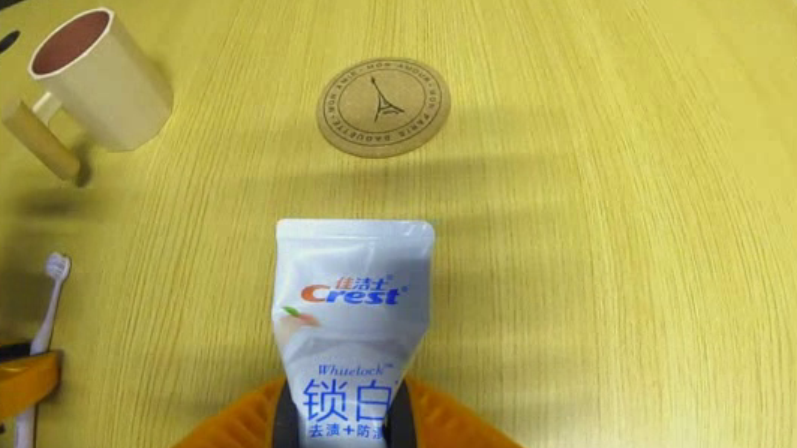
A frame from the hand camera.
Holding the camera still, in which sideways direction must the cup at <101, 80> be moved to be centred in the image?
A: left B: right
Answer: B
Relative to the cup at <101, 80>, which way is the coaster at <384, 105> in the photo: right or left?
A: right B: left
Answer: A
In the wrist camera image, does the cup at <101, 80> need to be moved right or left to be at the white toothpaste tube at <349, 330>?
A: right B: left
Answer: A
